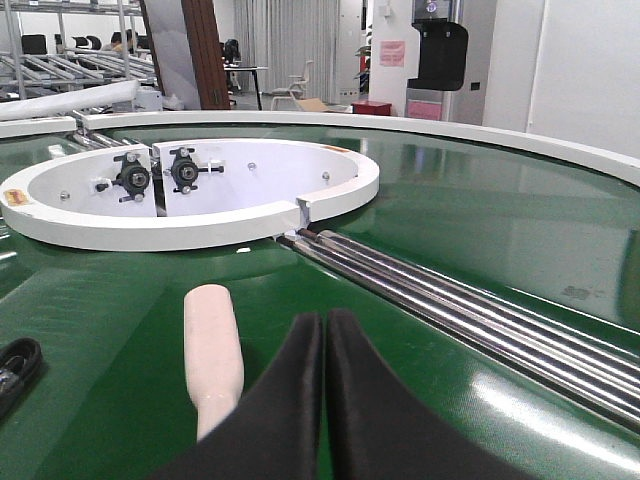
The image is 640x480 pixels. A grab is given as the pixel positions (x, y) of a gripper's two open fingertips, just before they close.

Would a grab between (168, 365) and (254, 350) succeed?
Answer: Yes

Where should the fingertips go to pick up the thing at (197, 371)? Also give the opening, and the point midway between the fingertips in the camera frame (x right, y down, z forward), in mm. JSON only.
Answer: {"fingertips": [[170, 381], [256, 368]], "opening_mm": 60, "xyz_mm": [-75, 108, 356]}

